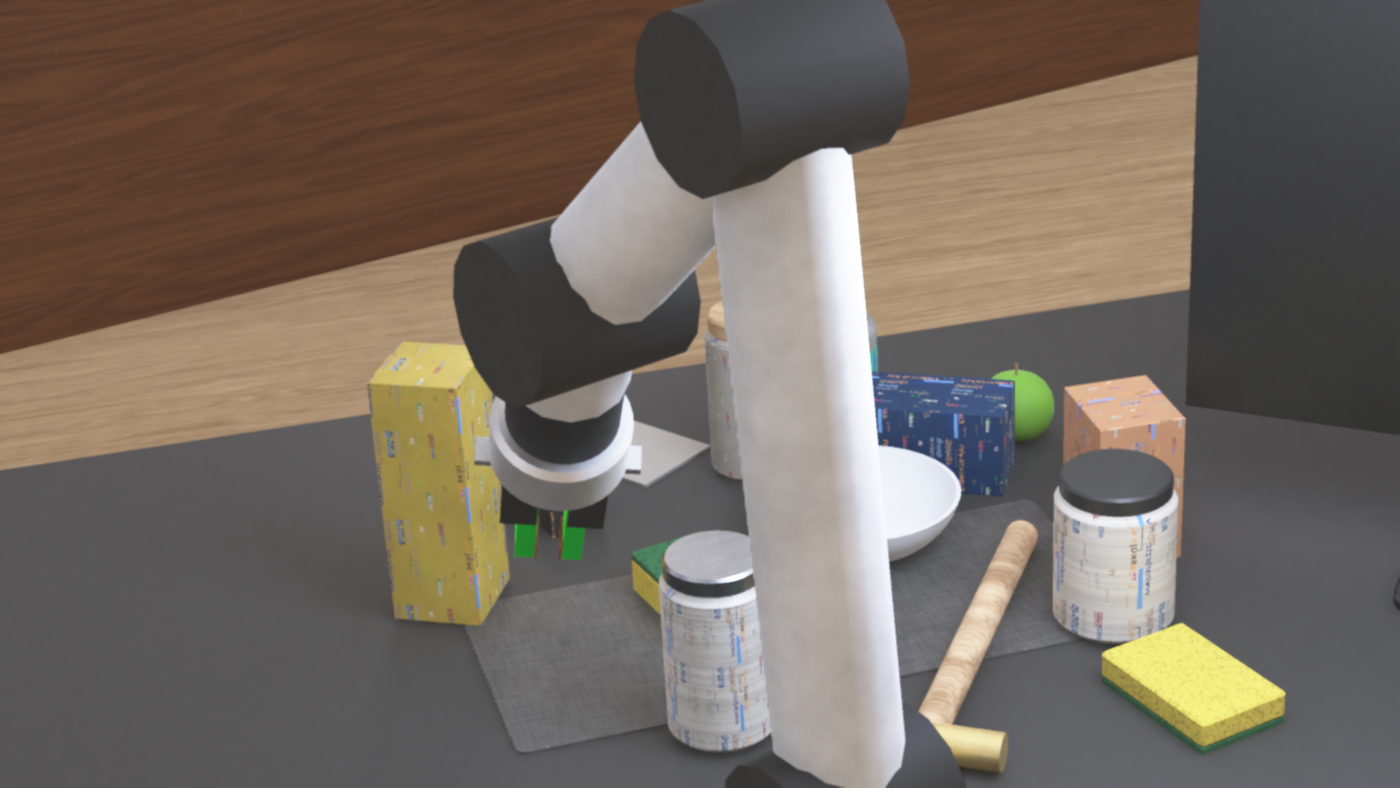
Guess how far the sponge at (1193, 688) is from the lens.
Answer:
1.77 metres
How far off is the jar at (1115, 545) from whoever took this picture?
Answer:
1.83 metres
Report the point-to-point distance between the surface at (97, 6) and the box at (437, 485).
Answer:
2.76 metres
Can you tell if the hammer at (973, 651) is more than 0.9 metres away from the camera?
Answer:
Yes
